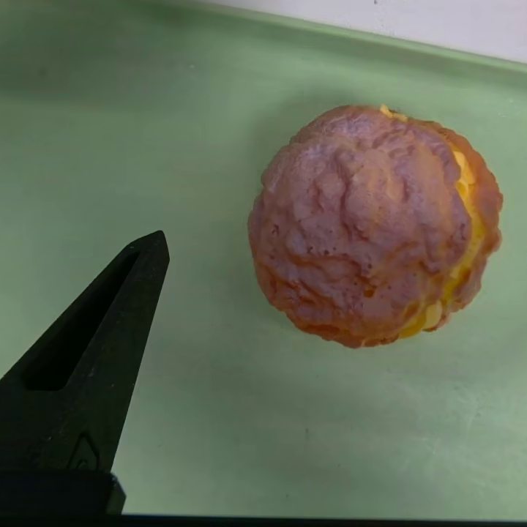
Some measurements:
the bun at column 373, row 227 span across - 2.7 in
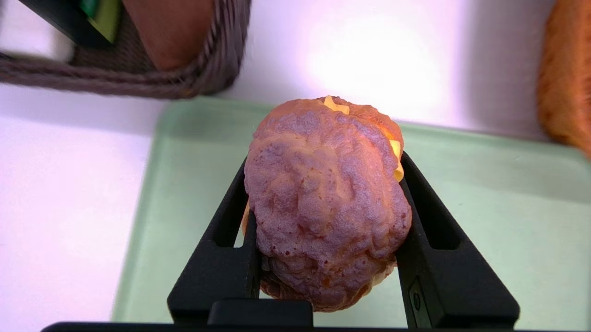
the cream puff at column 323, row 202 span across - 2.0 in
